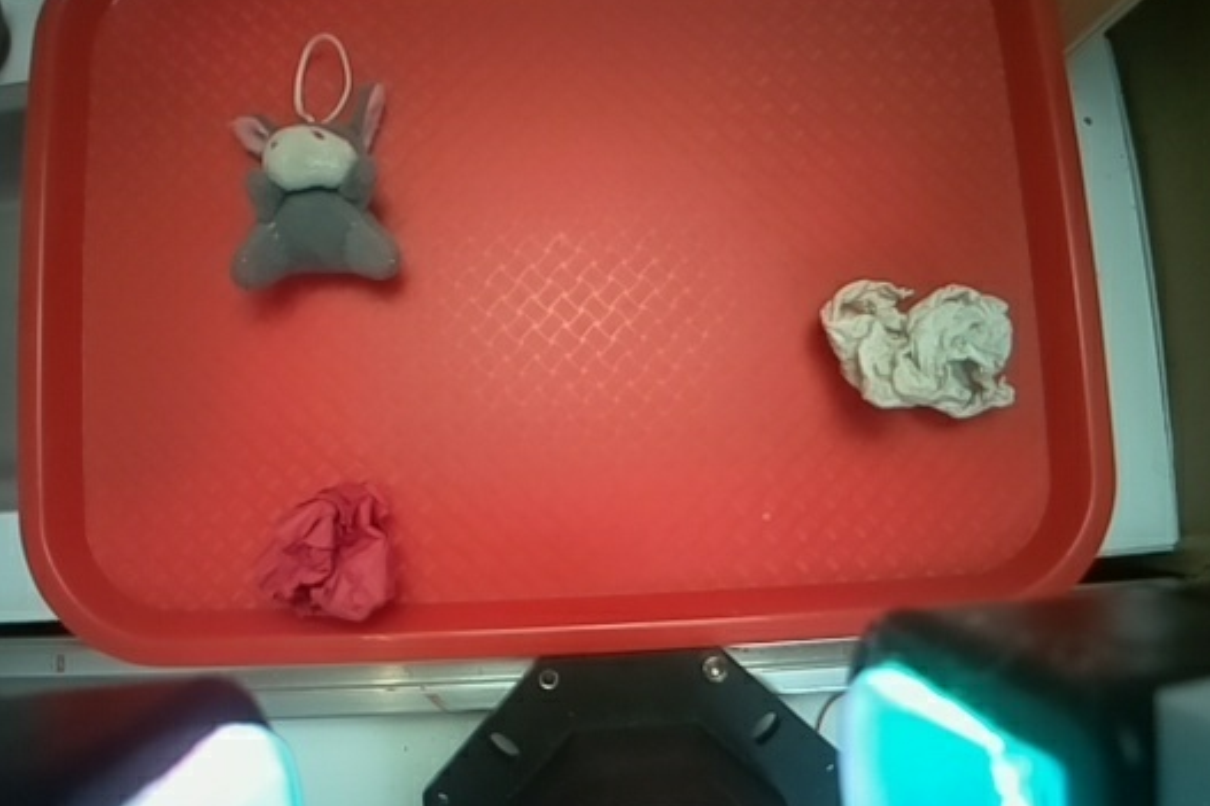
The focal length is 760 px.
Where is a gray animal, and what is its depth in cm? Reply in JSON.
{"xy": [311, 207], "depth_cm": 26.1}
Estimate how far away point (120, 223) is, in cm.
29.2
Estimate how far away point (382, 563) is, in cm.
26.9
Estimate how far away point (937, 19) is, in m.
0.30
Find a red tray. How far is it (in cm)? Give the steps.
Location: (641, 33)
Edge pixels: (24, 280), (1094, 280)
Apparent span = 1094 - 24 = 1070 px
Real span ≈ 41.2 cm
Depth = focal length · real span / apparent span = 760 · 41.2 / 1070 = 29.3 cm
